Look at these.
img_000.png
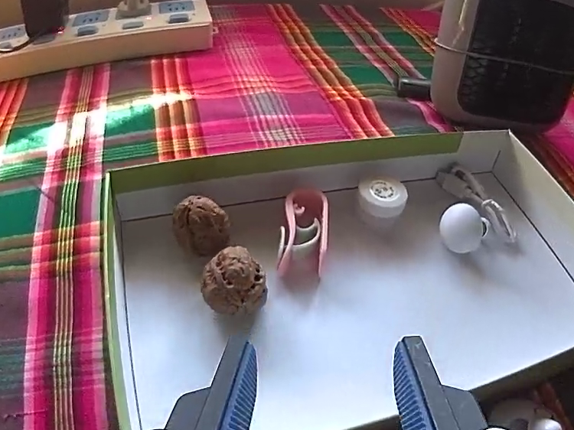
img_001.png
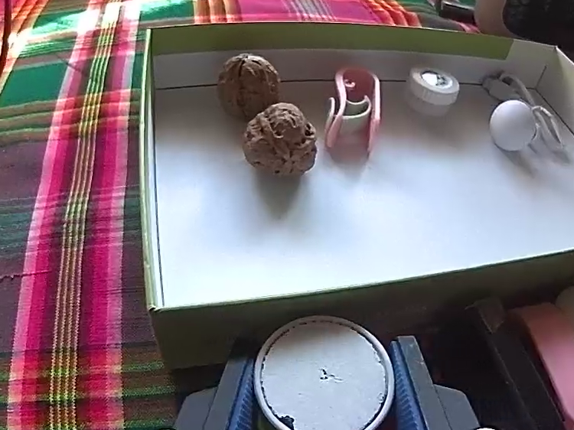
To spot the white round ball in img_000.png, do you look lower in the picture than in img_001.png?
yes

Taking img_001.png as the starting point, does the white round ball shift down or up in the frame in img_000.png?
down

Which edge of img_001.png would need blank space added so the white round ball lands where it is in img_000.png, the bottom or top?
top

